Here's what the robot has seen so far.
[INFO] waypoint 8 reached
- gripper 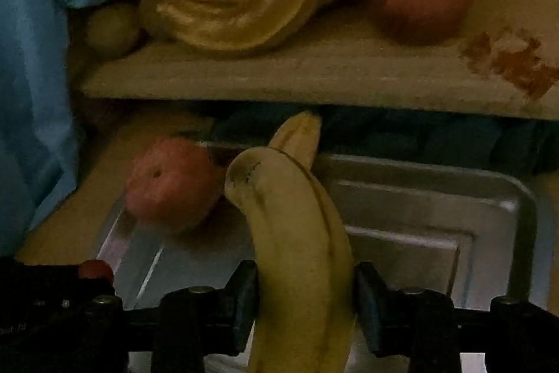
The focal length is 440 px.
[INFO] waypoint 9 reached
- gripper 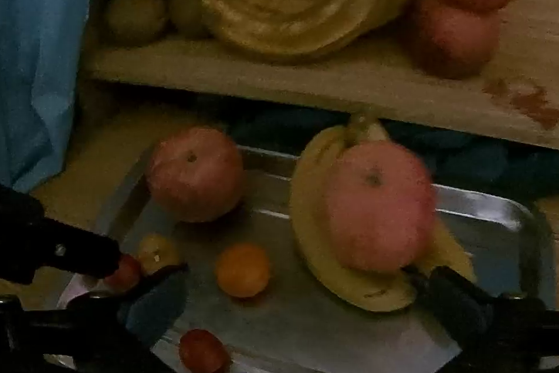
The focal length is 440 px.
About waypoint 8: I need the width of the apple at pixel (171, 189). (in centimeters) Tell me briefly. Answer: Somewhere near 6.4 cm.
